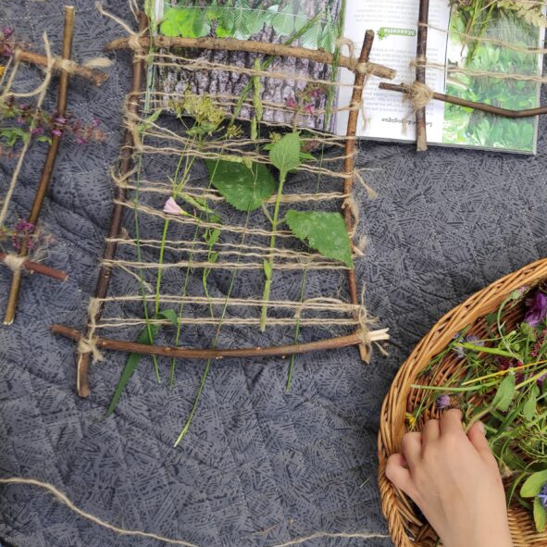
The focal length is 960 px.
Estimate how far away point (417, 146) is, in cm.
95.3
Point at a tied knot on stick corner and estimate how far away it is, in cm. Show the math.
Location: (91, 331)
Edge pixels: (92, 360), (93, 298)
Apparent size = sqrt((93 - 92)**2 + (360 - 298)**2) = 62 px
True size ~ 6.0 cm
Distance = focal length * true size / apparent size = 960 * 6.0 / 62 = 92.9 cm
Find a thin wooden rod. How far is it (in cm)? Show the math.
Location: (114, 213)
Edge pixels: (82, 395), (145, 17)
Apparent size = sqrt((145 - 82)**2 + (395 - 17)**2) = 383 px
True size ~ 37.6 cm
Distance = focal length * true size / apparent size = 960 * 37.6 / 383 = 94.2 cm
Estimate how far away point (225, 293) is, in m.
0.98
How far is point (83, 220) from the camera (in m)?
0.97
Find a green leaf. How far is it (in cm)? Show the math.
Location: (137, 357)
Edge pixels: (105, 417), (167, 308)
Apparent size = sqrt((167 - 105)**2 + (417 - 308)**2) = 125 px
True size ~ 12.7 cm
Distance = focal length * true size / apparent size = 960 * 12.7 / 125 = 97.5 cm
